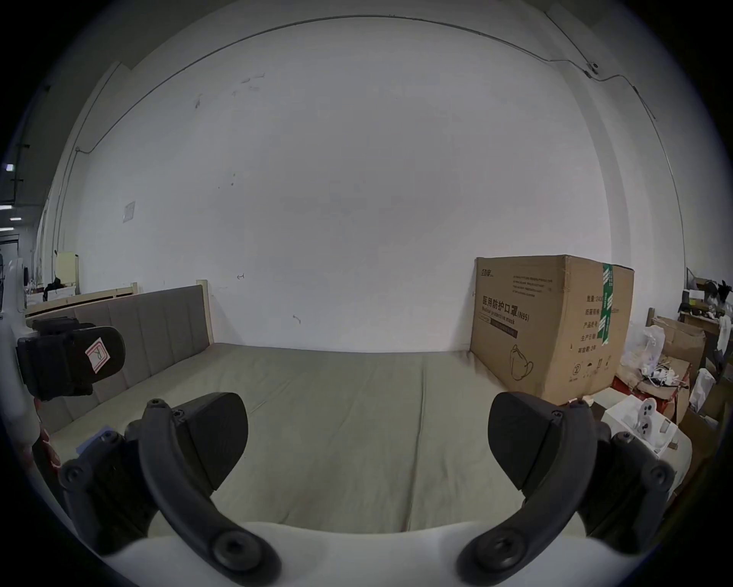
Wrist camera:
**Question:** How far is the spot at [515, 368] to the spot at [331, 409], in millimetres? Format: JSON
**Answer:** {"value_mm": 665}

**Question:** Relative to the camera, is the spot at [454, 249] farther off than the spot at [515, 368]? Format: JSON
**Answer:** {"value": true}

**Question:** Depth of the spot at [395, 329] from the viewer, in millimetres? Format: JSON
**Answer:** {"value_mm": 1084}

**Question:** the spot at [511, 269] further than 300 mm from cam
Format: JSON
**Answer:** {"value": true}

